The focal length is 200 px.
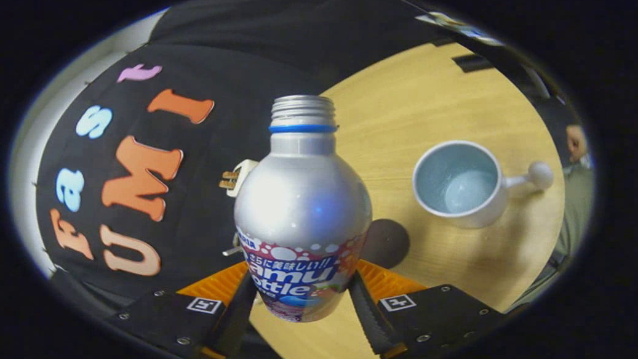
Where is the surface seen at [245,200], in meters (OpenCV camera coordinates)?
(-0.031, 0.010, 0.081)

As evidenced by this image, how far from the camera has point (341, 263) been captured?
0.279ft

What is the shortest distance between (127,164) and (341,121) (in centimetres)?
63.3

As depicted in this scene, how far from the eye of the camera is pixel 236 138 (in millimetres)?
609

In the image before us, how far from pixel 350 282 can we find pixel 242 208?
0.086 m

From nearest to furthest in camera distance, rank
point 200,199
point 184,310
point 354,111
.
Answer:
point 184,310 → point 354,111 → point 200,199

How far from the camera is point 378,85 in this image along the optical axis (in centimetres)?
33.4

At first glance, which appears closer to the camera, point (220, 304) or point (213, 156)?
point (220, 304)

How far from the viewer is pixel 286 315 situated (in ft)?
0.344

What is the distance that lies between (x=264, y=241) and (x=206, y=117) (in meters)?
0.629

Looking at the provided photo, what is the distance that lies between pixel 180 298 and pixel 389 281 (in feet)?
0.372

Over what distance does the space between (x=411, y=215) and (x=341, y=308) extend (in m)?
0.179

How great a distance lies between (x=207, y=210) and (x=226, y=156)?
0.712 ft

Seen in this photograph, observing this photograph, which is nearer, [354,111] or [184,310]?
[184,310]

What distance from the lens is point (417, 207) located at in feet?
0.691

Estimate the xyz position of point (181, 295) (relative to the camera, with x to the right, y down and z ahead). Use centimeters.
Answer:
(-6.5, 6.4, 6.4)

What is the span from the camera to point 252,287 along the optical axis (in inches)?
4.19

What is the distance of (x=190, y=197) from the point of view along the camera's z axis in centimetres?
54.9

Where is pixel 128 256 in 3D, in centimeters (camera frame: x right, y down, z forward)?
(-65.1, 30.0, 40.8)

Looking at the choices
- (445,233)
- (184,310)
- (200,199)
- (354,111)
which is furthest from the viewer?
(200,199)

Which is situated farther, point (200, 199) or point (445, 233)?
point (200, 199)

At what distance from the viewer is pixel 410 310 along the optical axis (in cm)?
6.3

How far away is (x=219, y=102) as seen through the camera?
0.558 metres
